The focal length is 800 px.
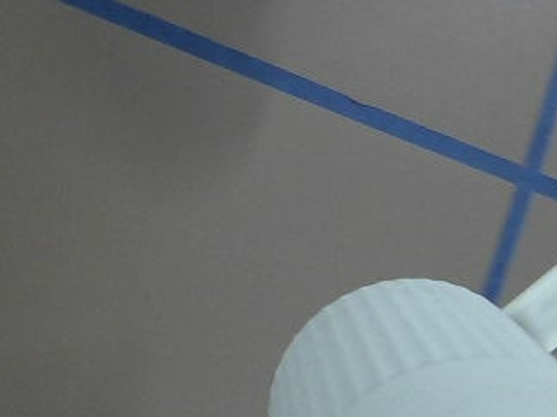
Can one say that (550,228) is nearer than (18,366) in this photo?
No

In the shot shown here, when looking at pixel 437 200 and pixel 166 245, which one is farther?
pixel 437 200

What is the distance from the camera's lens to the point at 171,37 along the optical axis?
0.372 m

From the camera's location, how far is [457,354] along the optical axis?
158mm

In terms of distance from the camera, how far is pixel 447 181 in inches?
15.89

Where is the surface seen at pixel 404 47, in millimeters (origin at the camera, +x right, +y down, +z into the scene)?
(62, -79, 395)

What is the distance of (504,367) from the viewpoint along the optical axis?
0.153m

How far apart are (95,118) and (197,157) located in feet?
0.166

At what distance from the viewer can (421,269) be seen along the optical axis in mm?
404

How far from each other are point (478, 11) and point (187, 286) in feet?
0.650

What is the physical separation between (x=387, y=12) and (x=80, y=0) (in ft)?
0.481

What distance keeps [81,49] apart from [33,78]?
0.026m

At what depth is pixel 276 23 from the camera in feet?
1.254

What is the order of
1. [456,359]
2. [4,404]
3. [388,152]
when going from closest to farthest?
1. [456,359]
2. [4,404]
3. [388,152]

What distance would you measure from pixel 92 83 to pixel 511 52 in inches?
8.18

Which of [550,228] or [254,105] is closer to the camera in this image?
[254,105]

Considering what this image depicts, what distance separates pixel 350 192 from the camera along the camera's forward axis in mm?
394

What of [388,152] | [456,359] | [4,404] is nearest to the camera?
[456,359]

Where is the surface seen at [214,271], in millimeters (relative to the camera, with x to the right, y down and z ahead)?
(-31, 30, 383)

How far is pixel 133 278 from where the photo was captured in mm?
376

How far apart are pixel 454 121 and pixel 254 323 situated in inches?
5.54

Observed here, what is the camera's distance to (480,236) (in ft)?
1.341

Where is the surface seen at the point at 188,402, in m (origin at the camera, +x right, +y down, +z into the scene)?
(-0.043, 0.093, 0.384)
